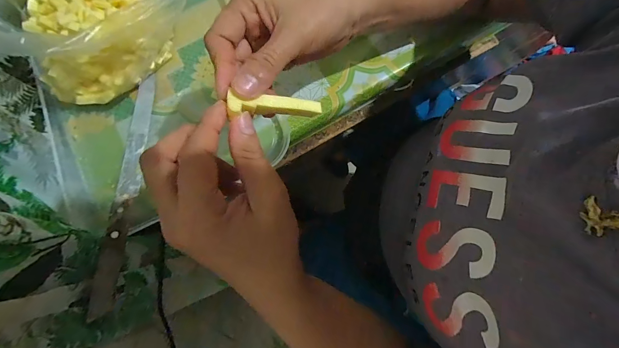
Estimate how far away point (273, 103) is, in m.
0.202
